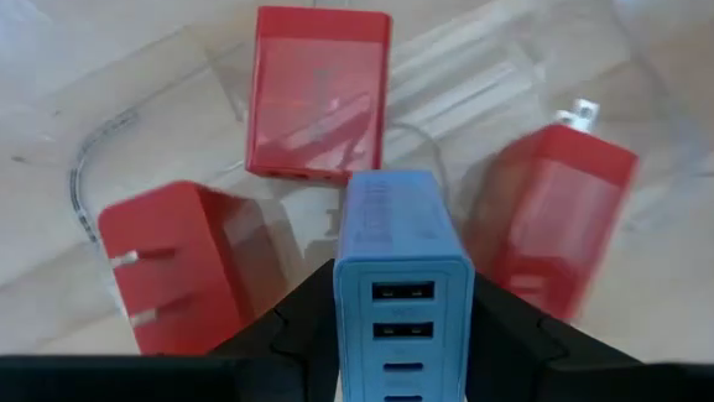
Q1. I'd like to know the distance between the surface at (480, 376) and the surface at (444, 287). Report lengths in meters. Just the number.
A1. 0.021

Q2. The surface at (444, 287) or the surface at (702, 230), which one's closer?
A2. surface at (444, 287)

Q3. So which is further, the surface at (66, 155) or the pale-blue charger block at (400, 277)?
A3. surface at (66, 155)

Q4. For my depth test, please say which of the surface at (152, 99) and the surface at (480, 376) is the farther object.
A4. surface at (152, 99)

Q5. The surface at (702, 230) to the pale-blue charger block at (400, 277), how far, in meters? Just the number.
A5. 0.156

Q6. If I'm looking through this camera, how far away is the surface at (212, 172), in meters? Just the number.
A6. 0.163

Q7. Distance, the surface at (66, 155) to the surface at (212, 172), in meters? Just the number.
A7. 0.061

Q8. how far away is the surface at (707, 22) from the camera in this shot
Report lengths in meters. Just the number.
A8. 0.165

